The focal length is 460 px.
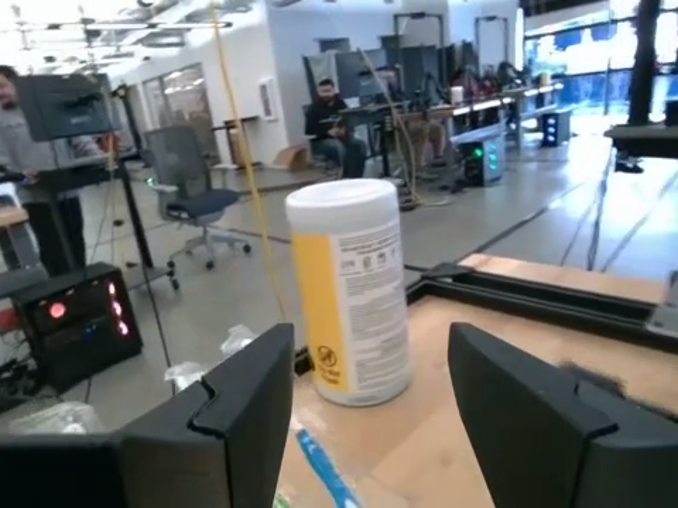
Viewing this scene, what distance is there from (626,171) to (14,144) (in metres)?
2.859

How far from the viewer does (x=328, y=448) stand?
41.2cm

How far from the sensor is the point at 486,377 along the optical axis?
86mm

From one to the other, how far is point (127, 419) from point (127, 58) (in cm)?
465.2

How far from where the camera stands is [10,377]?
7.153 ft

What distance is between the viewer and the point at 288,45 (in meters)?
5.643

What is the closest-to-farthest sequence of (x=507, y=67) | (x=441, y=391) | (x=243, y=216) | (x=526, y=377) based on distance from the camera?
(x=526, y=377) → (x=441, y=391) → (x=243, y=216) → (x=507, y=67)

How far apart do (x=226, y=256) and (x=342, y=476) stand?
11.522ft

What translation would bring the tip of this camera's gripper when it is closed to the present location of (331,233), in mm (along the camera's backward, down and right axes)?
(-290, -38, -14)

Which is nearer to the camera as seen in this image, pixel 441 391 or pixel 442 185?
pixel 441 391

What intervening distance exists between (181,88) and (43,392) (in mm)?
4424

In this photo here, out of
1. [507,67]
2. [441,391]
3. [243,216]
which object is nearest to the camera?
[441,391]

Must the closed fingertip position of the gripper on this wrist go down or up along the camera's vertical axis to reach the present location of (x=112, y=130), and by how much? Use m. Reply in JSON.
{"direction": "up", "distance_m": 0.773}

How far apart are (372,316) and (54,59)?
16.402 ft

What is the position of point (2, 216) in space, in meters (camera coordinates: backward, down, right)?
(-2.071, -0.174, -1.569)

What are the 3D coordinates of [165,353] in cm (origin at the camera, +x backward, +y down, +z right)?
(-234.1, 51.7, -89.9)

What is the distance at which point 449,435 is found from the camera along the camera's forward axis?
1.337ft

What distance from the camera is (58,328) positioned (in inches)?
82.44

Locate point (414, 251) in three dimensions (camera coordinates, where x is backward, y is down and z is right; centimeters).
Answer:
(-330.1, -1.5, 53.9)

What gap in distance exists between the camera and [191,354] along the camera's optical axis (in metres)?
2.297

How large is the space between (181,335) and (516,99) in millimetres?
4553

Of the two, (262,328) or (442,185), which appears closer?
(262,328)

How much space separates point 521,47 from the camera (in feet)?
17.130

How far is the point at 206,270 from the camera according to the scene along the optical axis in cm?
347.8

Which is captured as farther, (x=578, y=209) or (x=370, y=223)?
(x=578, y=209)

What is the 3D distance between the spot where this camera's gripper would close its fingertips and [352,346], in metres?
0.333

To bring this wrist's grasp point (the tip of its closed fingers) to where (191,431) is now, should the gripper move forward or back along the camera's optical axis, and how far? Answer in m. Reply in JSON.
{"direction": "back", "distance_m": 0.051}
